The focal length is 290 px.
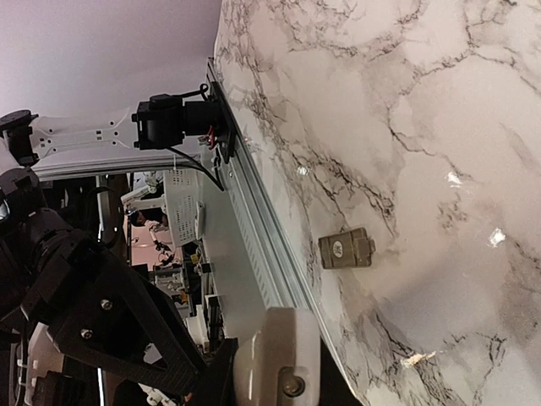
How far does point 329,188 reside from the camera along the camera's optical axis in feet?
0.65

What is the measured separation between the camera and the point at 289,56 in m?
0.23

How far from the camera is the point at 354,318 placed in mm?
176

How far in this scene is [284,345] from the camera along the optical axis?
0.06 m

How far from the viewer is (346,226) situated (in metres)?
0.18

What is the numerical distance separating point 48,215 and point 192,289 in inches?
121.90

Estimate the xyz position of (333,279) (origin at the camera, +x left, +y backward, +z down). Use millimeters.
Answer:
(-50, -201, 57)

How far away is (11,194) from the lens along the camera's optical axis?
0.593 ft

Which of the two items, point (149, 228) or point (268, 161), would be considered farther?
point (149, 228)

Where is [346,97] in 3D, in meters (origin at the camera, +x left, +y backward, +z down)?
(-0.051, -0.168, -0.064)

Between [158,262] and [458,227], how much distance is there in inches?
148.74

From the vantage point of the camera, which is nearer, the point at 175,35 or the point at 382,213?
the point at 382,213

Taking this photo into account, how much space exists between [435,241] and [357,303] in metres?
0.08

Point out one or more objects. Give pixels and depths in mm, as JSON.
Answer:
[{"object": "small grey cover plate", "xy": [345, 250], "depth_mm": 181}]

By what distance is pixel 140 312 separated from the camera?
13.5 cm

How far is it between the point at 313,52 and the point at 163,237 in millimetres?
3826

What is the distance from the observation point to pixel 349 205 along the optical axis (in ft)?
0.58

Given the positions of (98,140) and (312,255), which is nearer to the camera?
(312,255)
